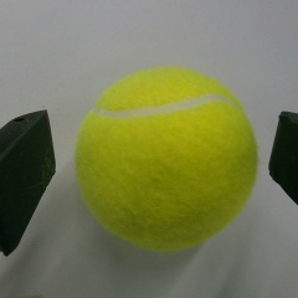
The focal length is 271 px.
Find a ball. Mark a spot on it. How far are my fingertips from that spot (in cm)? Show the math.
Where the fingertips would meet: at (156, 137), depth: about 10.8 cm
Ball: at (168, 156), depth: about 7.2 cm
Forward = object depth - fingertip depth = 7.2 - 10.8 = -3.6 cm
Right of the fingertips: about 0.1 cm
Down from the fingertips: about 0.7 cm
Distance = sqrt(forward^2 + right^2 + down^2) = sqrt((-3.6)^2 + 0.1^2 + 0.7^2) = 3.7 cm
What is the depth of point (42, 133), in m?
0.09
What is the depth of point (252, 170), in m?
0.09
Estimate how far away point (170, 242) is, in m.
0.08
